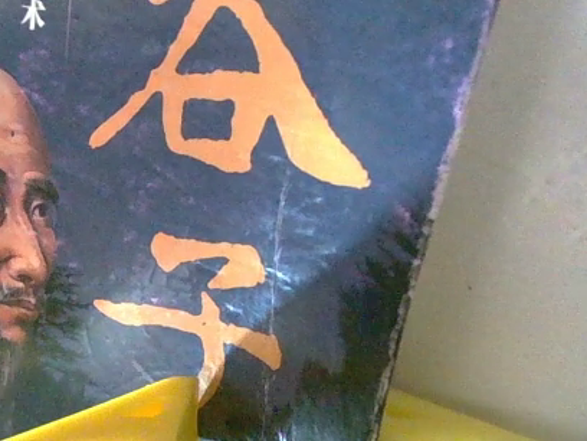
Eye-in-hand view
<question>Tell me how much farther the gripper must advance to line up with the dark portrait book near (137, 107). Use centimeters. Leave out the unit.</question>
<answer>1.5</answer>
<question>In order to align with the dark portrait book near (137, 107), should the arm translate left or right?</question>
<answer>left</answer>
